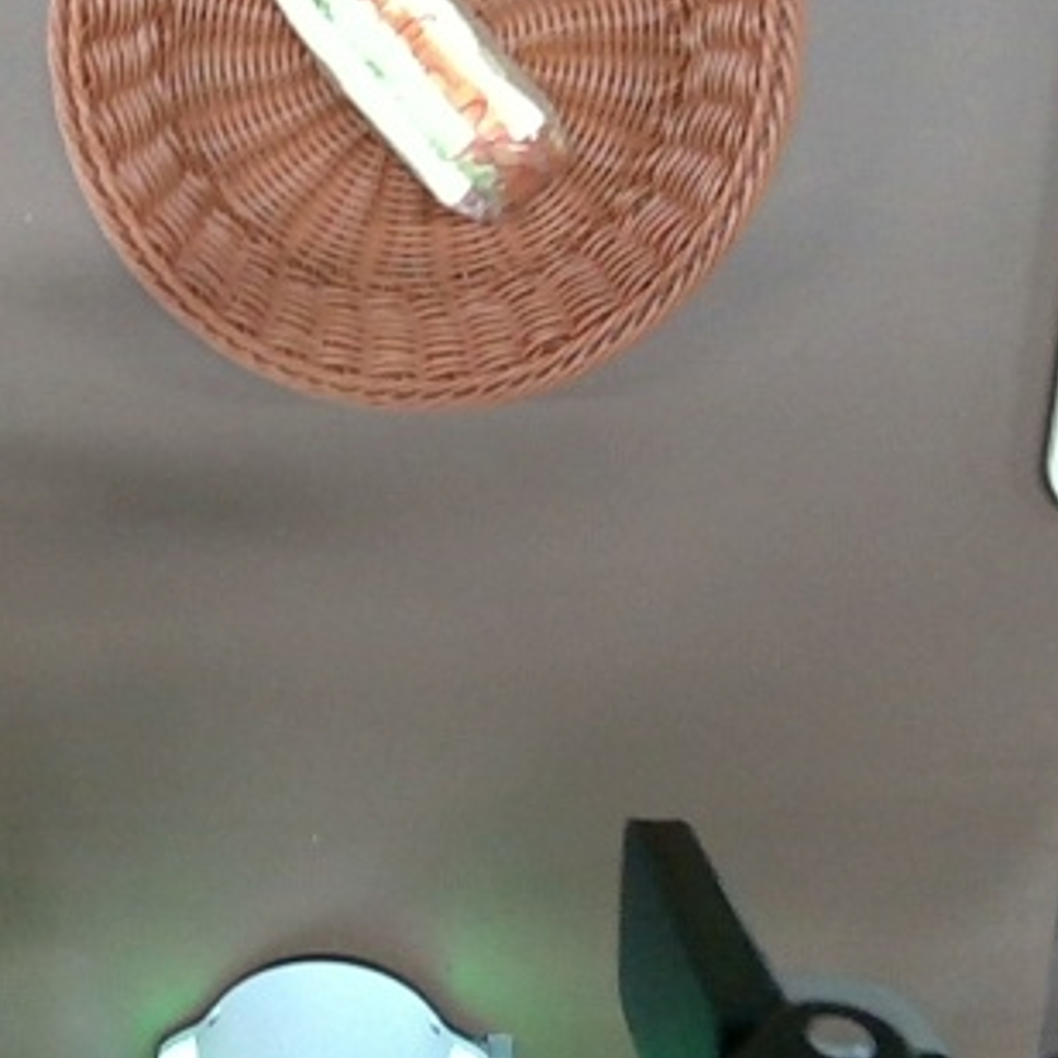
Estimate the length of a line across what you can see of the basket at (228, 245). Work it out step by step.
Actual span ≈ 29.0 cm
Edge pixels: (49, 18), (802, 18)
Span in pixels = 802 - 49 = 753 px
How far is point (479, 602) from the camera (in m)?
0.659
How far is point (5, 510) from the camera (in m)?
0.653
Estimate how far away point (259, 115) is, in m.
0.574
